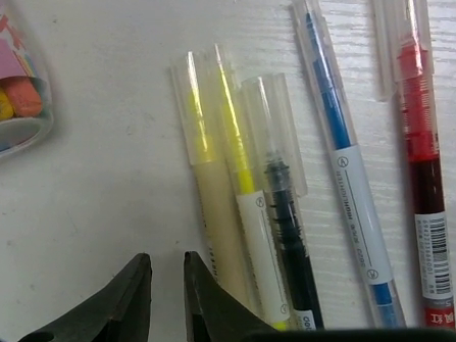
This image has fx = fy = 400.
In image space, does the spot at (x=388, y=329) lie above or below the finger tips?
below
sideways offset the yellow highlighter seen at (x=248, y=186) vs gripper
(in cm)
right by 2.9 cm
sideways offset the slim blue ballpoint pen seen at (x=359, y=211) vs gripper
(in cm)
right by 6.7 cm
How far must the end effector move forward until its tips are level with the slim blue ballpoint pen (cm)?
0.7 cm
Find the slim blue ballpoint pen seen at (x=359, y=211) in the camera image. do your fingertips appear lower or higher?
lower
